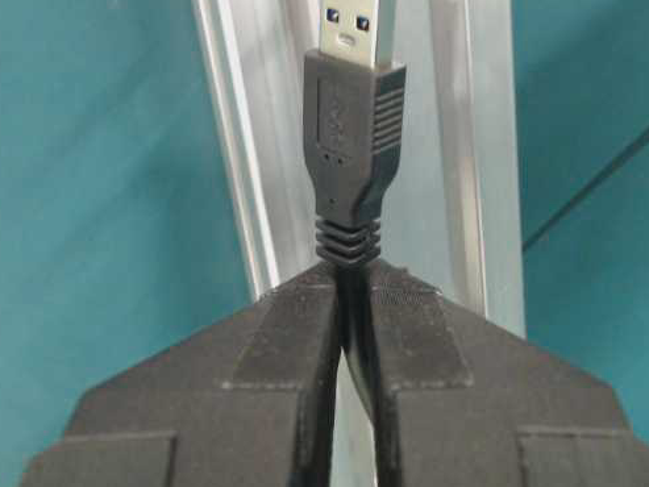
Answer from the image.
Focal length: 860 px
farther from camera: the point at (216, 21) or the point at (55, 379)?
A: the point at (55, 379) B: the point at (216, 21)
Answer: A: the point at (55, 379)
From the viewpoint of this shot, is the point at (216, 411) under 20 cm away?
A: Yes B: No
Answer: A: Yes
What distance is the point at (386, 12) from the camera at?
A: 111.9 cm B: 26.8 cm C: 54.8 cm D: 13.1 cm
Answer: D: 13.1 cm
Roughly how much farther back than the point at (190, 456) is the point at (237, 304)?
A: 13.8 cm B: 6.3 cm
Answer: A: 13.8 cm
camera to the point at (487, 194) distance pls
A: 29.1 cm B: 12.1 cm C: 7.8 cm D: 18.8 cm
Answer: D: 18.8 cm
